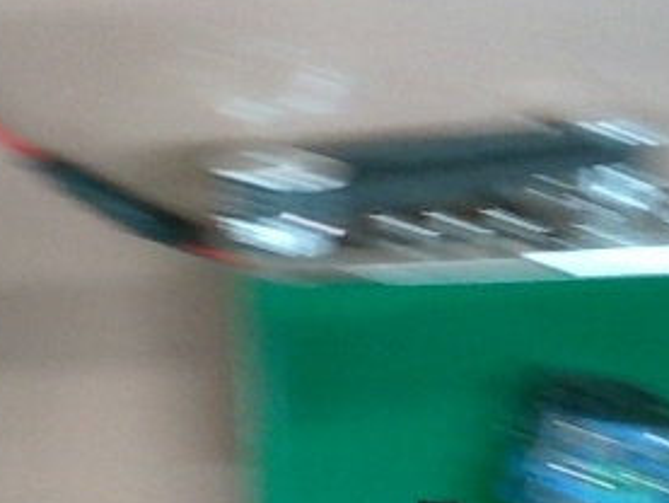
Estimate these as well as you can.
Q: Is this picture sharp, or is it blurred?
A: Blurred
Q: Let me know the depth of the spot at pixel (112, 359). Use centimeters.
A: 31.9 centimetres
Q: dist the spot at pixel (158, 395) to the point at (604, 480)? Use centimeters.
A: 14.5 centimetres
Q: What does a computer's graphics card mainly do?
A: It mainly processes and renders the images shown on the screen.
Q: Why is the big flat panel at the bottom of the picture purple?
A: It isn't purple; the flat panel at the bottom is green.
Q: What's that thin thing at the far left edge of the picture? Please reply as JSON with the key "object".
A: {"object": "red wire with a black sleeve over part of it"}
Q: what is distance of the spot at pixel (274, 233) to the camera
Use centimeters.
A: 24.3 centimetres
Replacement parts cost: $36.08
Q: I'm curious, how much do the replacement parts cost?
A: The replacement parts cost $36.08.
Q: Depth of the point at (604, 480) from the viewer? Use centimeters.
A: 27.3 centimetres
